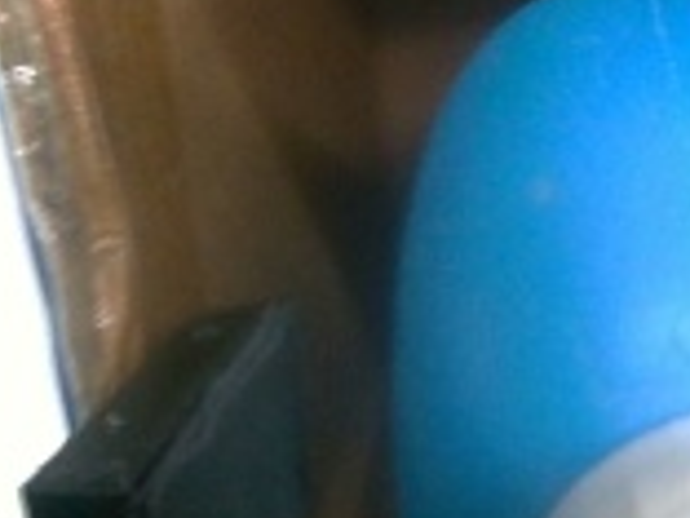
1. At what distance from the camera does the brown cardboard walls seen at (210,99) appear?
12 cm
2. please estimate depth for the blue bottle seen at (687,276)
7 cm
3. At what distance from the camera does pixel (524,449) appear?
7 cm
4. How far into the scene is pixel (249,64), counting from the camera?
13 cm
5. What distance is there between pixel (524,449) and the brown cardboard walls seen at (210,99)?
6 cm
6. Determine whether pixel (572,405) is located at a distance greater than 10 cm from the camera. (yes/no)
no
